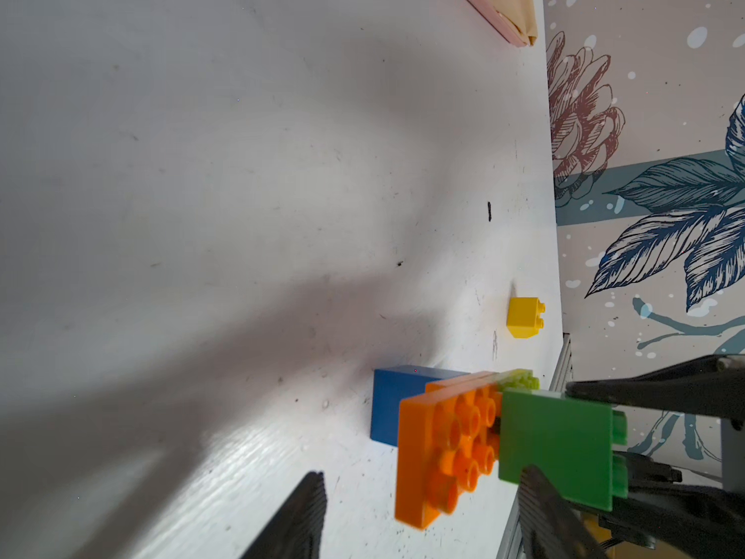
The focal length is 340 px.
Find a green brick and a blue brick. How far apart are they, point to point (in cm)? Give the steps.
Green brick: pixel (562, 434), depth ~ 11.6 cm
Blue brick: pixel (399, 382), depth ~ 15.9 cm
Offset across the image ~ 5.9 cm
Depth offset = 15.9 - 11.6 = 4.3 cm
Straight-line distance = sqrt(offset across the image**2 + depth offset**2) = sqrt(5.9**2 + 4.3**2) = 7.3 cm
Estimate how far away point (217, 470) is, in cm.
10.1
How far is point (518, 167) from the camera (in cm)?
38.7
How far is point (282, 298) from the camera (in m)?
0.120
